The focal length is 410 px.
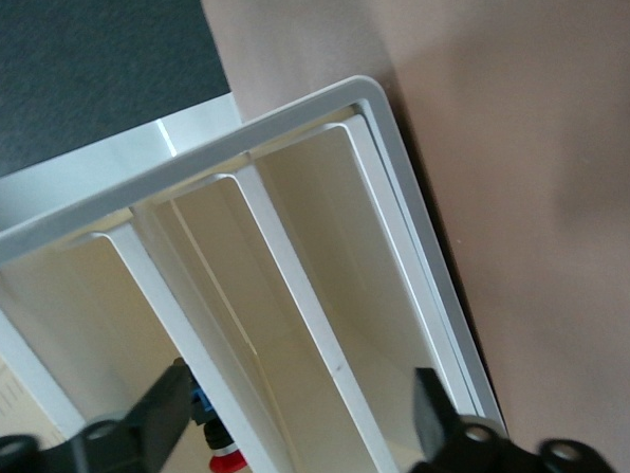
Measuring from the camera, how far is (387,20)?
206mm

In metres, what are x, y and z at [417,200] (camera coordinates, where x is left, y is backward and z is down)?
(-0.060, -0.238, -0.021)

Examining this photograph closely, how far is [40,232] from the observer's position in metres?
0.19

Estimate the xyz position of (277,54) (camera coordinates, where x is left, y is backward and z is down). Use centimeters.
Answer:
(3.4, -37.7, -16.7)

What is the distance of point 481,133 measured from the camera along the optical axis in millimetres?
179

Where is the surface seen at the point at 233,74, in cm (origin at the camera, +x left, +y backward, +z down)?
(11.6, -58.5, -23.0)

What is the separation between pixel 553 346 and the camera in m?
0.20

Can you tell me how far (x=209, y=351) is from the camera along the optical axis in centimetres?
22.3

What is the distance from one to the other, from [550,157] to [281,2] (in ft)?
0.83

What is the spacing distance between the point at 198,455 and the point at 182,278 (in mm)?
116

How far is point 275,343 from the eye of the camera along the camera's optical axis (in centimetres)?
61.0

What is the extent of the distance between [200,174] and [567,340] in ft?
0.63

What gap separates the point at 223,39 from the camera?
1.780 feet

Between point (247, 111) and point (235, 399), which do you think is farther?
point (247, 111)

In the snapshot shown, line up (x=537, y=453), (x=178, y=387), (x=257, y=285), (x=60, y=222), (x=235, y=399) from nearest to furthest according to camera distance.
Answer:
1. (x=537, y=453)
2. (x=178, y=387)
3. (x=60, y=222)
4. (x=235, y=399)
5. (x=257, y=285)

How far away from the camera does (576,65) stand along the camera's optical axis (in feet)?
0.41

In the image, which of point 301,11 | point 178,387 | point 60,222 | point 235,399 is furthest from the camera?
point 301,11

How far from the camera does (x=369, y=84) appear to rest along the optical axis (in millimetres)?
219

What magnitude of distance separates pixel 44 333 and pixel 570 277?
9.75 inches

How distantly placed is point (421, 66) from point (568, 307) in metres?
0.13

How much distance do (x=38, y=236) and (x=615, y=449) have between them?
28.5cm

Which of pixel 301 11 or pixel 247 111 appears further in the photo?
pixel 247 111

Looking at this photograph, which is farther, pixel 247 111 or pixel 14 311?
pixel 247 111
